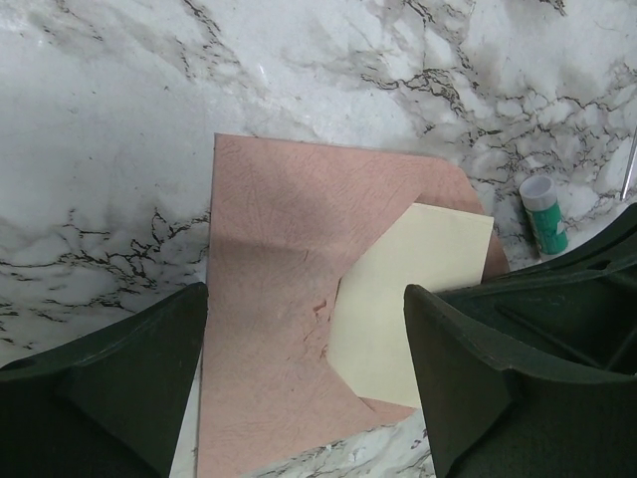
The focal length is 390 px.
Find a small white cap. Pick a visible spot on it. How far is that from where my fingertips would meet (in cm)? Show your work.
Where the fingertips would meet: at (304, 293), depth ≈ 14.9 cm
Small white cap: at (538, 191), depth ≈ 24.0 cm
Ahead = object depth − fingertip depth = 24.0 − 14.9 = 9.1 cm
Right of the fingertips ≈ 14.1 cm
Down from the fingertips ≈ -5.1 cm
Straight-line distance = √(ahead² + right² + down²) = √(9.1² + 14.1² + (-5.1)²) = 17.5 cm
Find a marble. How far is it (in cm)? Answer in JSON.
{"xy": [514, 90], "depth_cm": 21.4}
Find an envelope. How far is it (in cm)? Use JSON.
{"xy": [300, 208], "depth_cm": 16.4}
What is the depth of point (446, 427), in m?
0.10
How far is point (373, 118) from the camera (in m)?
0.17
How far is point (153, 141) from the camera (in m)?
0.13
